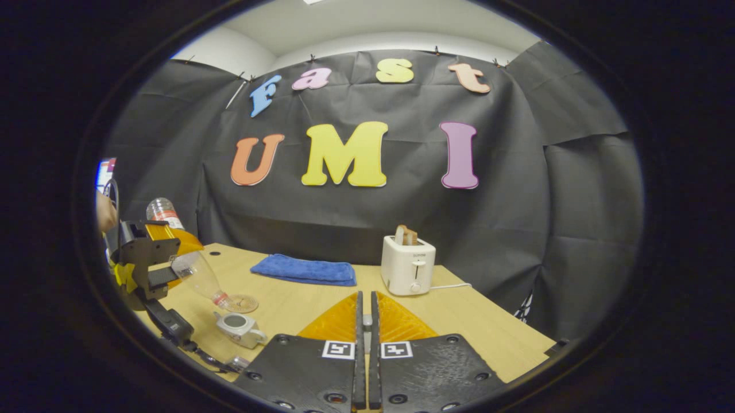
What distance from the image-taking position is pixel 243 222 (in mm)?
743

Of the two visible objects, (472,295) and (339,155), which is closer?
(472,295)

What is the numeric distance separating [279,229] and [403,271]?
1.806ft

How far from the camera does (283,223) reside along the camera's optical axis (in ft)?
2.37

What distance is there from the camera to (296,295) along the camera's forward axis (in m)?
0.43

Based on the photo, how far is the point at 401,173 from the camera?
2.174 ft

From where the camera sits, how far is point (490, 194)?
0.58 m

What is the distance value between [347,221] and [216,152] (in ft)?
3.14

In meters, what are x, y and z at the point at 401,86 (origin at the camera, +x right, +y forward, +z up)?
(0.156, 0.688, 0.670)

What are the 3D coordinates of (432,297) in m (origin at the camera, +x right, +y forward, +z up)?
(0.175, 0.441, -0.274)

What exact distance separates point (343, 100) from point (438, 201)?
675 mm

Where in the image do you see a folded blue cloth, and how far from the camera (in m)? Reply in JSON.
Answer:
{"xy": [304, 269], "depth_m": 0.585}

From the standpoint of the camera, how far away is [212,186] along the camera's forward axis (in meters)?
0.76

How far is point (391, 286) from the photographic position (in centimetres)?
47.4

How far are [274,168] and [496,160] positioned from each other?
3.081ft

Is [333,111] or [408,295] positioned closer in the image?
[408,295]

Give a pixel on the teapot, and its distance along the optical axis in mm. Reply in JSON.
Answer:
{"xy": [240, 328], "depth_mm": 166}

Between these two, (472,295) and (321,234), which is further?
(321,234)

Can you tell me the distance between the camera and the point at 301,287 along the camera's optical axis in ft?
1.59
